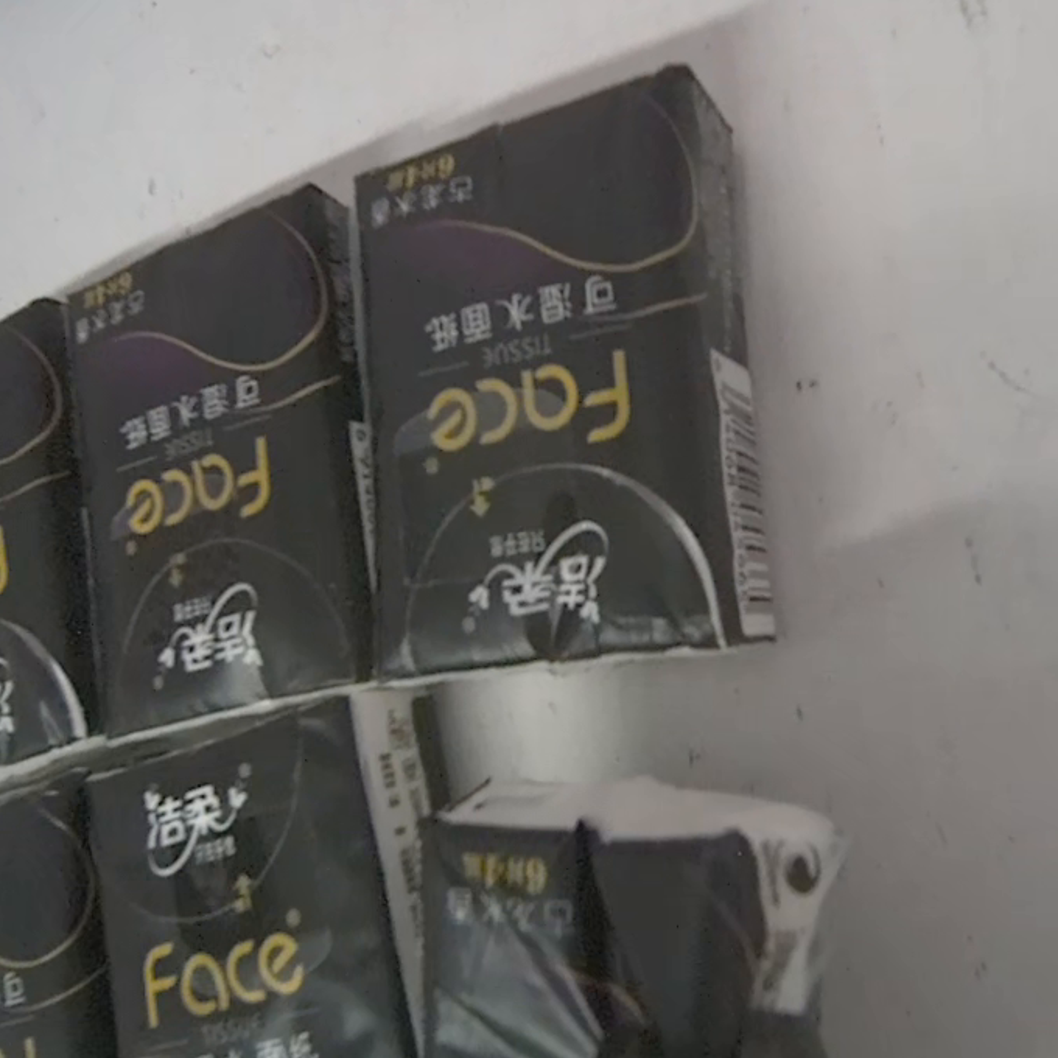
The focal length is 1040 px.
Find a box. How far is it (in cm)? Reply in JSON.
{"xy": [557, 325], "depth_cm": 11.8}
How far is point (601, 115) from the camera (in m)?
0.119
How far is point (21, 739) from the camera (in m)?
0.146
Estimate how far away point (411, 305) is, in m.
0.126
